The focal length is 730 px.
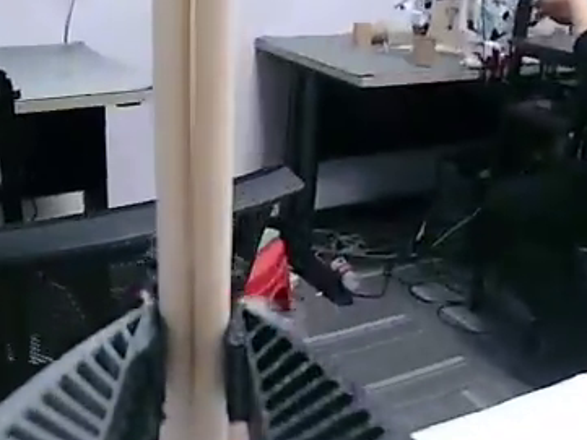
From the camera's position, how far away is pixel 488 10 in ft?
7.207

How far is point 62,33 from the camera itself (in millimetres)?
1929

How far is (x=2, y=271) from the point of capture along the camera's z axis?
16.91 inches

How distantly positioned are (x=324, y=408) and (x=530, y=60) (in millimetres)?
2092

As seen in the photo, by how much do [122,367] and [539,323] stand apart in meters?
2.026

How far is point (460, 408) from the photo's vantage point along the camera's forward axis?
1744 millimetres

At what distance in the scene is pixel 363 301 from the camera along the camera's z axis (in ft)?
7.096

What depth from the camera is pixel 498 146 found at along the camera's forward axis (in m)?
2.173

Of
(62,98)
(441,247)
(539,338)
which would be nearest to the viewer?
(62,98)

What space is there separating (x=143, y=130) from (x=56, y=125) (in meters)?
0.419

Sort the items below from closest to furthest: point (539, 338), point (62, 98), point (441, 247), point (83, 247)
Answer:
point (83, 247) < point (62, 98) < point (539, 338) < point (441, 247)

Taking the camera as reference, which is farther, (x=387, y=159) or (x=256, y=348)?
(x=387, y=159)

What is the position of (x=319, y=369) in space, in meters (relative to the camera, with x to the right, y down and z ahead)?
(0.004, 0.021, 0.108)

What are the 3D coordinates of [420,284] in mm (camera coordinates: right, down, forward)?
(378, 194, 2277)

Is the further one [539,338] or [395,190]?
[395,190]

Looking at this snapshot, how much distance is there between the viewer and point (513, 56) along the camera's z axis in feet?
6.690

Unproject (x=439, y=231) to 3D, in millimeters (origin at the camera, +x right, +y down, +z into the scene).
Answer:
(483, 36, 2516)

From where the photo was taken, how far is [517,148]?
6.893ft

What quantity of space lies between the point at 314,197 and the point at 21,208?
1.176 meters

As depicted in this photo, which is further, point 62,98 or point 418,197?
point 418,197

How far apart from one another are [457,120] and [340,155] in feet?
1.498

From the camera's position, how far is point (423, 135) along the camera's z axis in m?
2.569

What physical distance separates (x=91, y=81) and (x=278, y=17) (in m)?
0.876
